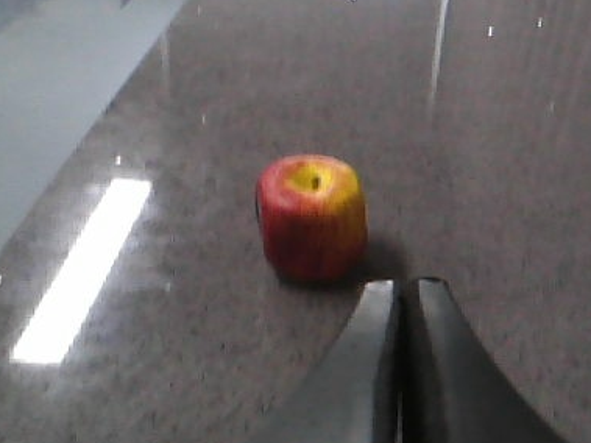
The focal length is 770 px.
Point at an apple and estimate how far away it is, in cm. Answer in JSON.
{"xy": [307, 197], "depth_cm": 44.6}
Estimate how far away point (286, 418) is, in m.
0.083
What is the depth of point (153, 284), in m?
0.459
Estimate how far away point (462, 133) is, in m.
0.666
